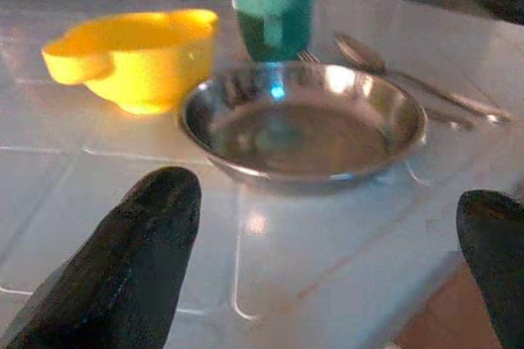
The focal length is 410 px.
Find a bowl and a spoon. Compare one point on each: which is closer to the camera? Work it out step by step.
Bowl: at (135, 54), depth ~ 27.1 cm
Spoon: at (360, 52), depth ~ 40.6 cm
Comparison: 27.1 < 40.6
Closer: bowl
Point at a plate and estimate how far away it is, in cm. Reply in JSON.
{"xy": [305, 127], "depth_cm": 30.3}
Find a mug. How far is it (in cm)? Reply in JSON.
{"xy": [271, 3], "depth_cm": 35.2}
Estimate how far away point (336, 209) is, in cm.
23.2
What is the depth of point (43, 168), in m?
0.26
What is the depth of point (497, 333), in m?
0.08
